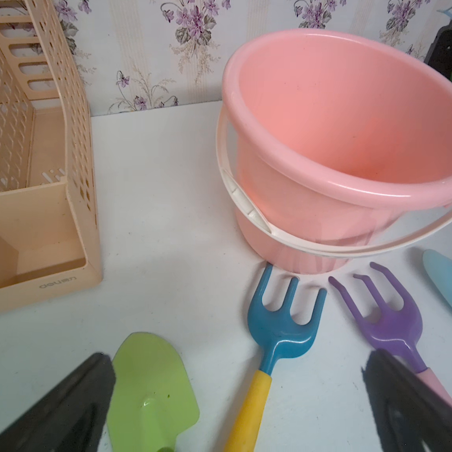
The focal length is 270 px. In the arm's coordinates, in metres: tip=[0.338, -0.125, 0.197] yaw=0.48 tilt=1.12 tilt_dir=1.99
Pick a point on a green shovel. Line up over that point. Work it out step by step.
Green shovel: at (150, 385)
Spot straight below the gripper: (219, 402)
Gap right in the image: about -0.062 m
Gap up in the image: about 0.012 m
Image right, in the arm's axes = (cos(yaw), sin(yaw)) = (cos(0.48), sin(0.48)) = (0.887, 0.462)
Image up, in the arm's axes = (-sin(yaw), cos(yaw)) = (-0.462, 0.887)
Move = gap right * image right + gap up * image up = -0.062 * (0.887, 0.462) + 0.012 * (-0.462, 0.887) = (-0.061, -0.018) m
Goal = tip + move = (0.338, -0.125) + (-0.061, -0.018) = (0.277, -0.143) m
Length of the move = sqrt((-0.061)^2 + (-0.018)^2) = 0.064 m
Already lined up (within 0.02 m)? 0.064 >= 0.02, so no
